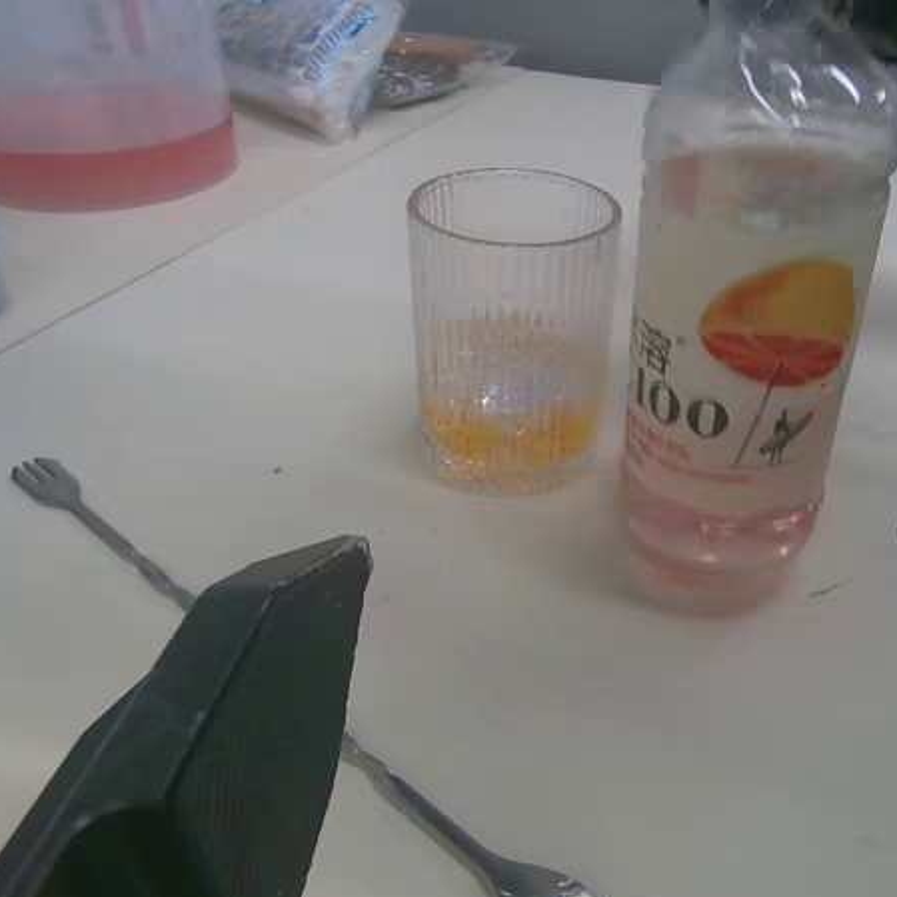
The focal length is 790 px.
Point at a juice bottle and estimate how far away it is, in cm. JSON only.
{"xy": [772, 128], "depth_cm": 17.1}
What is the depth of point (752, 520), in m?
0.216
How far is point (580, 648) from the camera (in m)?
0.231
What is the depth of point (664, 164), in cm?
18.5
